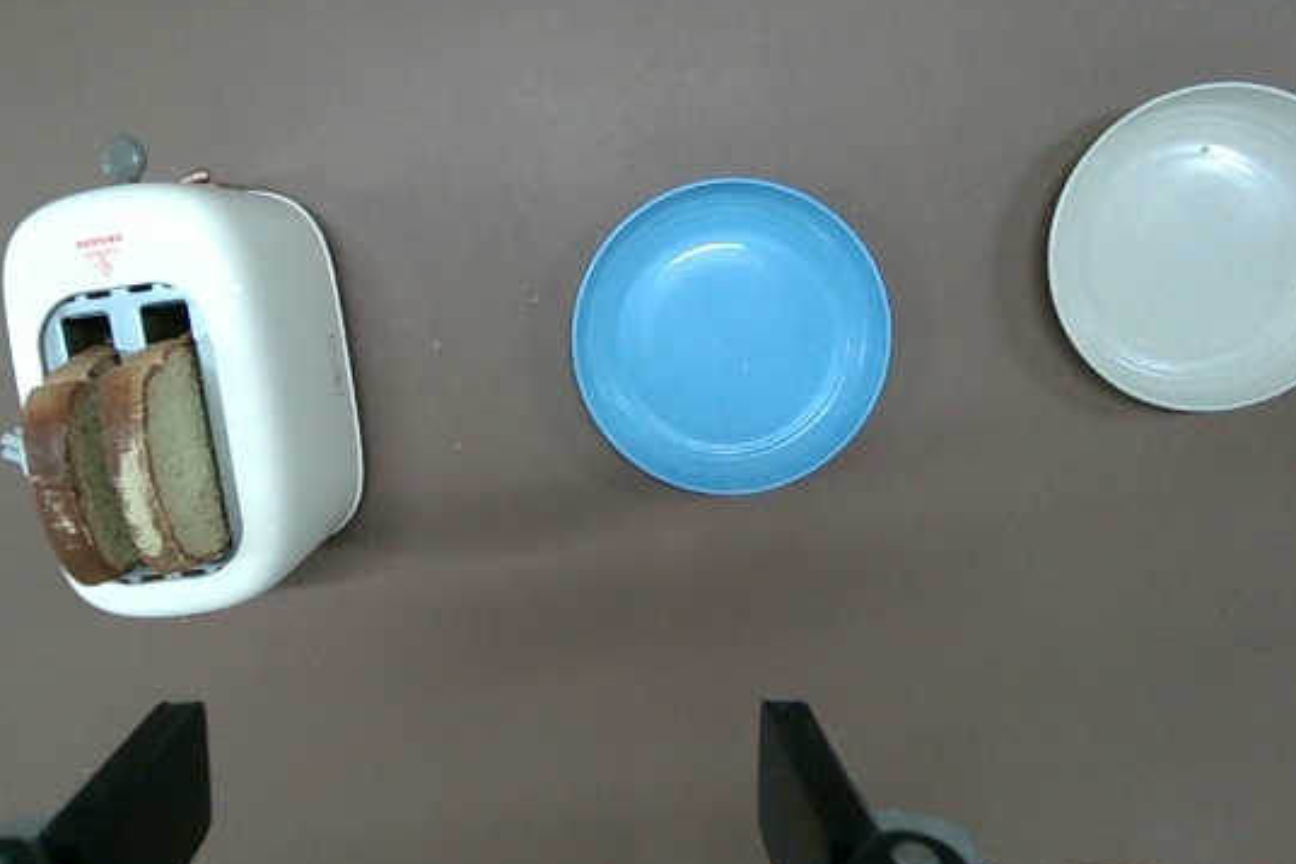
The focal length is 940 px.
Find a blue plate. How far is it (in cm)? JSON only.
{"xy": [734, 322], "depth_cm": 60.2}
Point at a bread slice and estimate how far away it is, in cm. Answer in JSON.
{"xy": [165, 476], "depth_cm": 42.0}
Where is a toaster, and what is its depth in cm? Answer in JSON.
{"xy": [133, 266], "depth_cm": 45.8}
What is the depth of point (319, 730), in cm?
65.8
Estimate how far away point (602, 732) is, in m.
0.646
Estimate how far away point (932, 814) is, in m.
0.639
